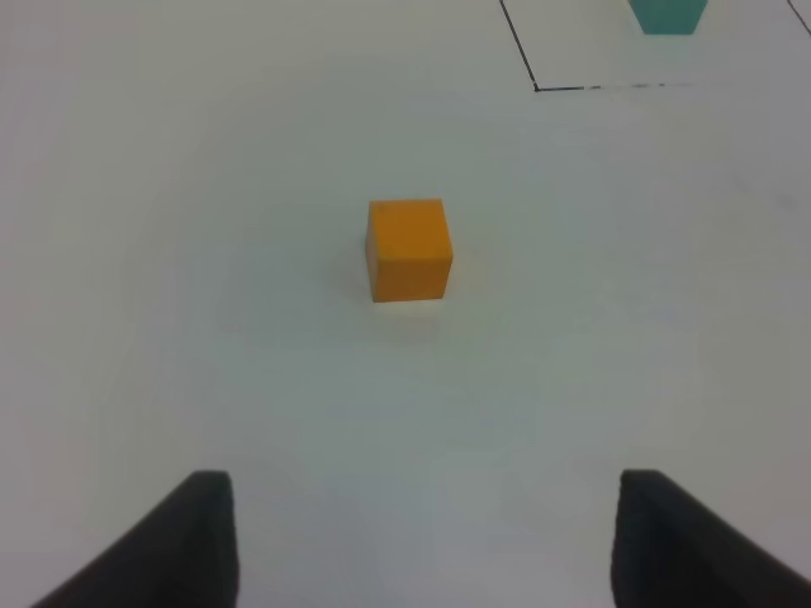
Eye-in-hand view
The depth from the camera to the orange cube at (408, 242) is 40.0 centimetres.
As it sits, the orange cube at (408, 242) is 3.7 centimetres tall.
